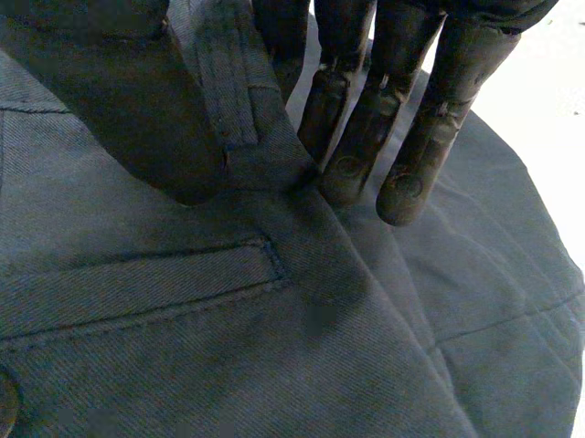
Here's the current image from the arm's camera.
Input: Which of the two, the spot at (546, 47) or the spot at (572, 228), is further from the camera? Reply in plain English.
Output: Of the spot at (546, 47) and the spot at (572, 228), the one sitting further away is the spot at (546, 47).
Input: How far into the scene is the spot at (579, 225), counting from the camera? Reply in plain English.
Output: In this image, the depth of the spot at (579, 225) is roughly 15.2 in.
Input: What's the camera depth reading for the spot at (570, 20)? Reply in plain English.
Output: Along the camera's viewing axis, the spot at (570, 20) is 19.4 in out.
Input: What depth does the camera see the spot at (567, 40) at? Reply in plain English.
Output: In camera coordinates, the spot at (567, 40) has a depth of 19.7 in.
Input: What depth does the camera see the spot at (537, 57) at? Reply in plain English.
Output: In this image, the depth of the spot at (537, 57) is roughly 20.7 in.
